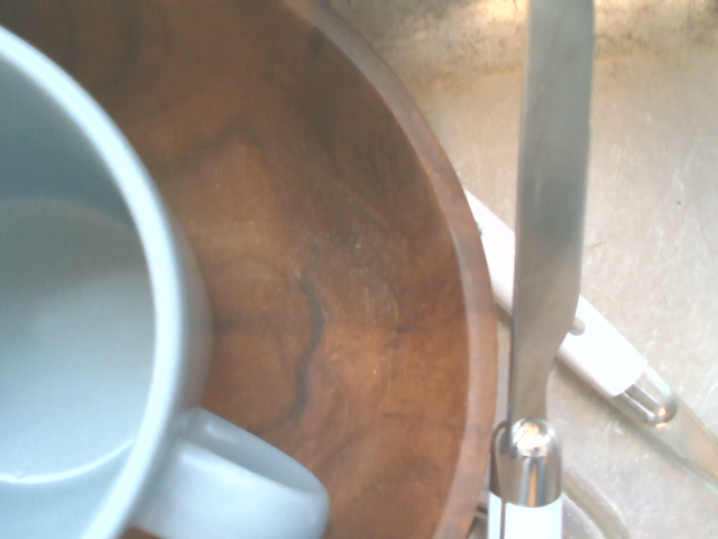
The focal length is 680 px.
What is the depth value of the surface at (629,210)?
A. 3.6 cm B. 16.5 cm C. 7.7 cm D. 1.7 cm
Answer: B
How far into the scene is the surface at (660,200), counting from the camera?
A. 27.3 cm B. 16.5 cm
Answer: B
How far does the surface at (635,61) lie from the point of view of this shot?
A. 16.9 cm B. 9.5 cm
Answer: A
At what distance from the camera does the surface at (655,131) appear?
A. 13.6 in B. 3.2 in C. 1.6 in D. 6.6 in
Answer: D
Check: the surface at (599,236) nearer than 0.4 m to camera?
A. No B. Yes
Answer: B
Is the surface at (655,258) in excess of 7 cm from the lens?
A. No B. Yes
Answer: B
